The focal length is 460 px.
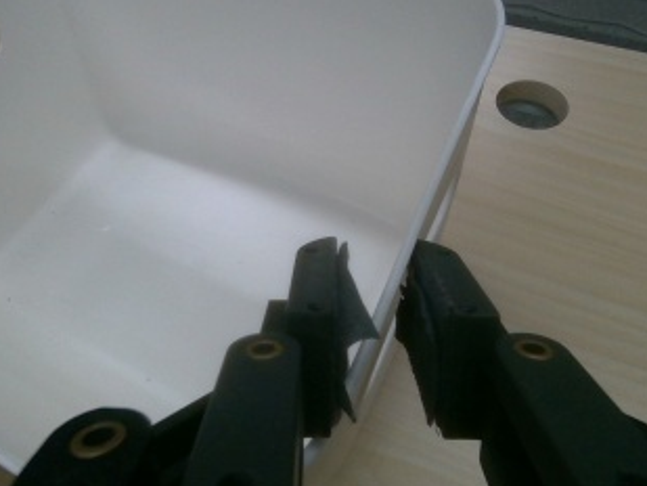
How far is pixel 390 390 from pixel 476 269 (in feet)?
0.281

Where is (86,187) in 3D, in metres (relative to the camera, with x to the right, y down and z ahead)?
(-0.151, -0.035, 0.293)

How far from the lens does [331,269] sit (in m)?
0.089

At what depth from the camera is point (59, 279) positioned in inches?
10.42

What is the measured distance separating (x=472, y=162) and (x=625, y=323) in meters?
0.129

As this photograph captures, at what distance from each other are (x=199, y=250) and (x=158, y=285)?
0.100 ft

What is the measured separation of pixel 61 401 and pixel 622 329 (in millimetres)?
284

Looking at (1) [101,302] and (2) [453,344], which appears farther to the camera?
(1) [101,302]

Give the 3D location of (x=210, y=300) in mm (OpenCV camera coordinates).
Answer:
(-62, 32, 251)

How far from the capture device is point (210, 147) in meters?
0.282

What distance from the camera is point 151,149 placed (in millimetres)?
301

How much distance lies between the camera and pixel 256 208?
0.279 metres

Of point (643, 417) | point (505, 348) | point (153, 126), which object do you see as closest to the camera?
point (505, 348)

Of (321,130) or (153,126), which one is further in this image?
(153,126)

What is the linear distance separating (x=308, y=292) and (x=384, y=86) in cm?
15.6

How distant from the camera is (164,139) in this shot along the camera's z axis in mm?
293

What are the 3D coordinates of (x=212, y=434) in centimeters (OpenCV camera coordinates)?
(-1.3, 2.2, 5.3)

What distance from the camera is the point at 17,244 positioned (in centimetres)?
27.5

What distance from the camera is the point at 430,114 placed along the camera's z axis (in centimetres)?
20.7

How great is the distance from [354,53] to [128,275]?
0.570 ft

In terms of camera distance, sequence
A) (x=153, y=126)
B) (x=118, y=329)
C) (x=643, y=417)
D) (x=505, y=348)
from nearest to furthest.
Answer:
(x=505, y=348), (x=643, y=417), (x=118, y=329), (x=153, y=126)

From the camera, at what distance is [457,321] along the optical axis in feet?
0.236

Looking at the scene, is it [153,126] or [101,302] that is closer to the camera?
[101,302]
